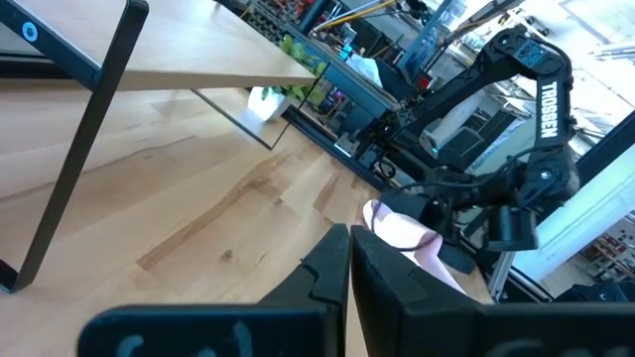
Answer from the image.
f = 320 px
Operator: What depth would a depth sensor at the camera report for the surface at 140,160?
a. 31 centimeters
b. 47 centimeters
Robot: a
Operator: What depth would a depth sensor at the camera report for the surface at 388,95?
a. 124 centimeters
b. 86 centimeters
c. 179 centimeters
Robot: a
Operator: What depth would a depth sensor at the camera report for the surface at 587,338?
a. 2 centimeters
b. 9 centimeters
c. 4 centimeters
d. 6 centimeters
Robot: c
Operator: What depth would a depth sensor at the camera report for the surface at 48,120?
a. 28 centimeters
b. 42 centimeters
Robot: a
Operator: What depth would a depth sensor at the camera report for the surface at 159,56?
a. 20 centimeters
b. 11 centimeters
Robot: a
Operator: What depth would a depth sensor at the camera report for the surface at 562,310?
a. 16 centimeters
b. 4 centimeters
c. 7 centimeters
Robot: b
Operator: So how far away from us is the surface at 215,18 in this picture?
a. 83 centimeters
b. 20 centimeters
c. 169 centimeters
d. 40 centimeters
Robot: d
